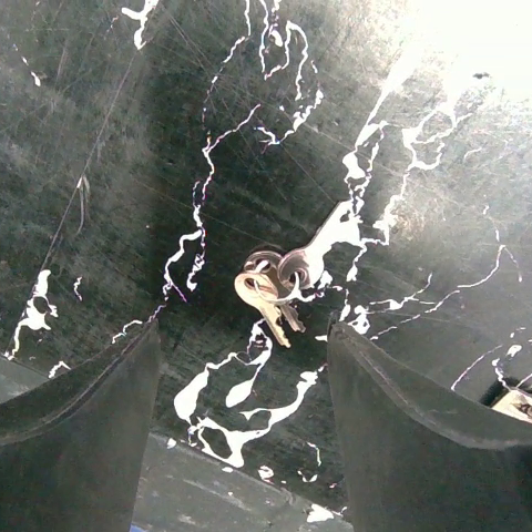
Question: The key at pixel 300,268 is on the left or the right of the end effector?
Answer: Right.

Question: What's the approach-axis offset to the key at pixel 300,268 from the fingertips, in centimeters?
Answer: 1.7 centimetres.

